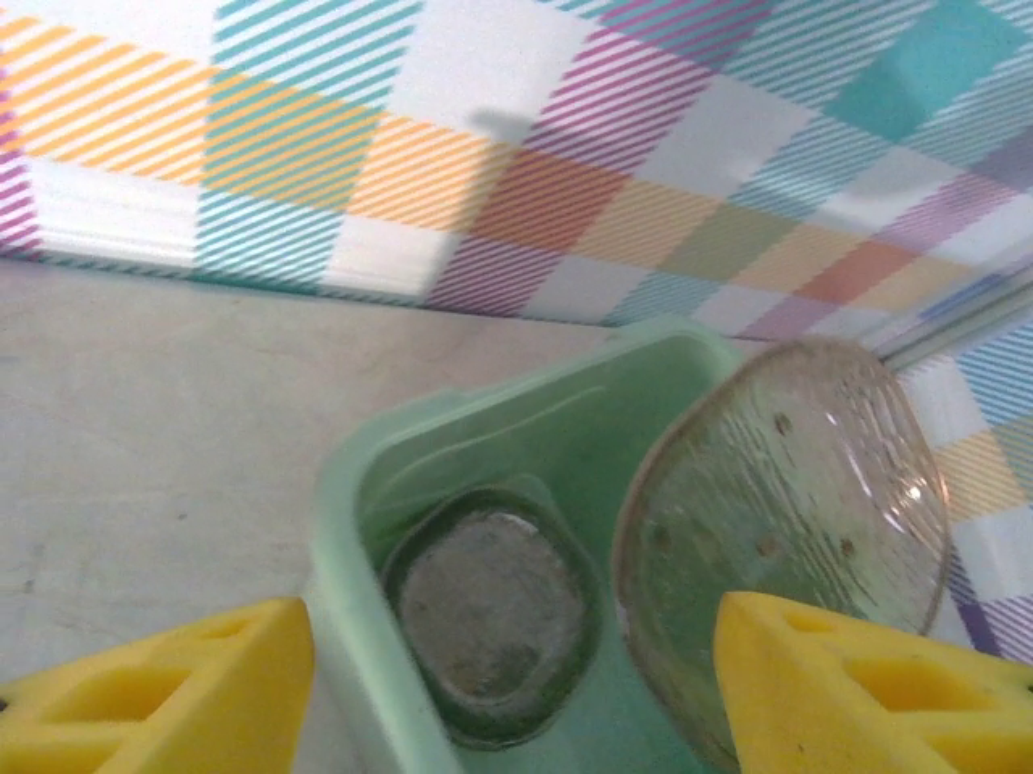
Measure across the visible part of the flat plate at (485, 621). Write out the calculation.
Actual size ≈ 14.6 cm
Edge pixels: (448, 500), (552, 717)
Apparent size = √((552 − 448)² + (717 − 500)²) = 241 px
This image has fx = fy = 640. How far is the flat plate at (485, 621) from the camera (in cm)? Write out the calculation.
Distance = focal length × actual size ÷ apparent size = 640 × 14.6 ÷ 241 = 38.8 cm
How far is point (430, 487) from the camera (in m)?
0.360
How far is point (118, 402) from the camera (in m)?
0.381
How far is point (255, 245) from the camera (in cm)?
43.4
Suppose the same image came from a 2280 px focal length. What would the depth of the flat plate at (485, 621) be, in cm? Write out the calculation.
Distance = focal length × actual size ÷ apparent size = 2280 × 14.6 ÷ 241 = 138.1 cm
